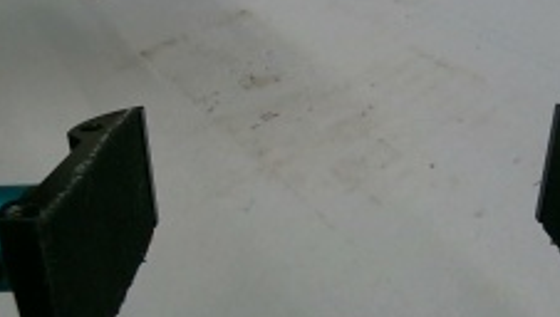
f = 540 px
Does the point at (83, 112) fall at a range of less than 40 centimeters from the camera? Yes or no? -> Yes.
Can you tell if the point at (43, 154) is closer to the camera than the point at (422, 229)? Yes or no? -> No.
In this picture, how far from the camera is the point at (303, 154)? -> 24.6 centimeters.
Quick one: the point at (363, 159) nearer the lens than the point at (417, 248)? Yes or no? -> No.
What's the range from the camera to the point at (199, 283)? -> 20.1 centimeters.
